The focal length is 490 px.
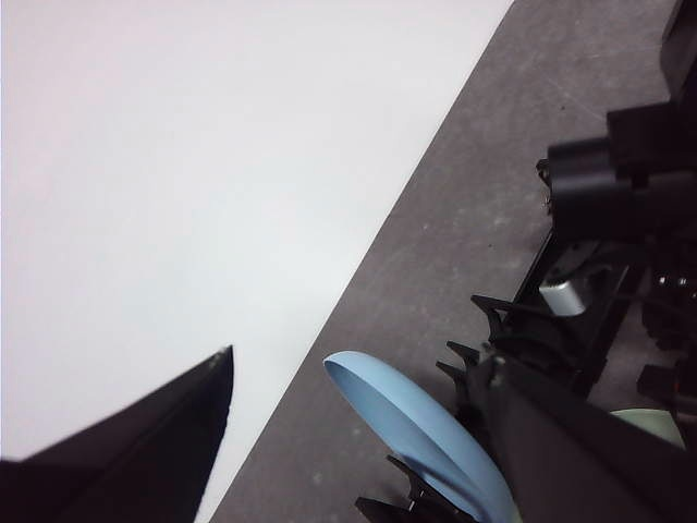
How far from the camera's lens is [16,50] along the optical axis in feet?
2.049

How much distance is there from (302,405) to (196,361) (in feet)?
0.574

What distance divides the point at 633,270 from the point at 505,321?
0.125 m

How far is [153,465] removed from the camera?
89 mm

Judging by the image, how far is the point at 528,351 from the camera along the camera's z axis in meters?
0.447

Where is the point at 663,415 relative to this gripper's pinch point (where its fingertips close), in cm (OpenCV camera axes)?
(23.3, 9.0, 24.4)

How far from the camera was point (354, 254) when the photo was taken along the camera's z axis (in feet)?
2.791

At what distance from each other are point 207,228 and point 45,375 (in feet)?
0.961

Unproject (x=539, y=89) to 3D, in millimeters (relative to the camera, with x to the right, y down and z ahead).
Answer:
(272, -256, 738)

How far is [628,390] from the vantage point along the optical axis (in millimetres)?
412

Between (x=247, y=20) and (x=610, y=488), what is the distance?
2.598 ft

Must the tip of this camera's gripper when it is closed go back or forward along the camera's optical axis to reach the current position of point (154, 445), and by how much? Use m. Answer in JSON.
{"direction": "back", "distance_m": 0.044}

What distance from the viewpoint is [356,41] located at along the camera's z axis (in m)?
0.809

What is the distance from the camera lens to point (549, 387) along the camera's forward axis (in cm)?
10.3

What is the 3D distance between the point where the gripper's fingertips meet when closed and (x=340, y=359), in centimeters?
27.7

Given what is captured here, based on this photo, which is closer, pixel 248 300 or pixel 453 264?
pixel 453 264

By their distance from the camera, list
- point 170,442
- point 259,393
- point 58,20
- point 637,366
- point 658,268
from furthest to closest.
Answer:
point 259,393 > point 58,20 > point 637,366 > point 658,268 > point 170,442

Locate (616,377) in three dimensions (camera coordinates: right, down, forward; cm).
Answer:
(22.2, 9.9, 42.5)

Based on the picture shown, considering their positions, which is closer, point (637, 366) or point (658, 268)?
point (658, 268)

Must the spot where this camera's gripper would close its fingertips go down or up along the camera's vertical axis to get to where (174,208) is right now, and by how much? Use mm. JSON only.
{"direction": "up", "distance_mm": 105}

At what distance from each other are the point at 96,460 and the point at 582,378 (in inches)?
17.01

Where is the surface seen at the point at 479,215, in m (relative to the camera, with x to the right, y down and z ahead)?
(0.172, -0.066, 0.690)

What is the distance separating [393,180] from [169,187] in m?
0.371

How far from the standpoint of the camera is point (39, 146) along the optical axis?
646 mm

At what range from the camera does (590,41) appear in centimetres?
70.8

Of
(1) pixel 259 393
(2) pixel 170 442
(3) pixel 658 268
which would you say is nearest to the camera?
(2) pixel 170 442

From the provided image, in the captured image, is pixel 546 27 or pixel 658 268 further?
pixel 546 27
